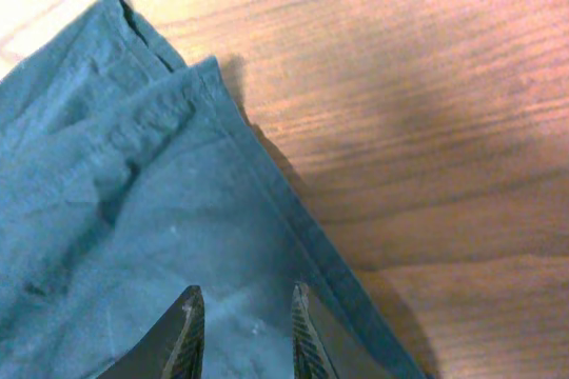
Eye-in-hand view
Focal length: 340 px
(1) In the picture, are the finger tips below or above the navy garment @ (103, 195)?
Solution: below
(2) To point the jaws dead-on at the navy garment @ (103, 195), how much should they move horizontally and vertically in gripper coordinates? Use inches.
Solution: left 3.6 / down 0.9
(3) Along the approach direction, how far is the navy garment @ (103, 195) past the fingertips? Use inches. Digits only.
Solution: 4.9
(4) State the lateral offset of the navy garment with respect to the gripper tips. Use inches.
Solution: left 3.6
